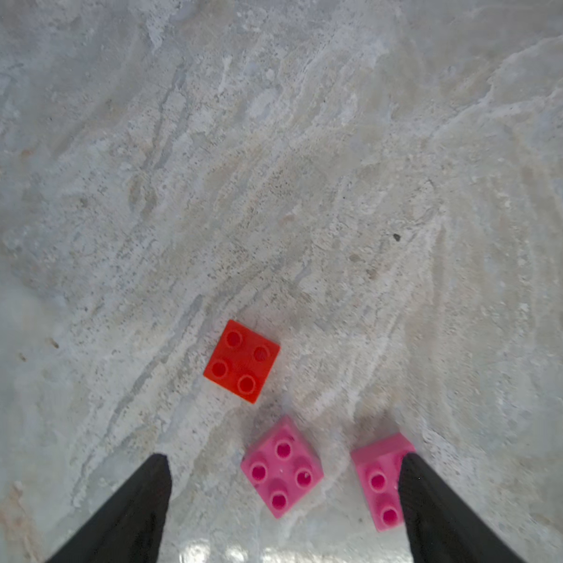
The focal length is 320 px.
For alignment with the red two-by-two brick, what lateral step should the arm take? left by 2.4 cm
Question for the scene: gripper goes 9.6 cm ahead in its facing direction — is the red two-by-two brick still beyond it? nope
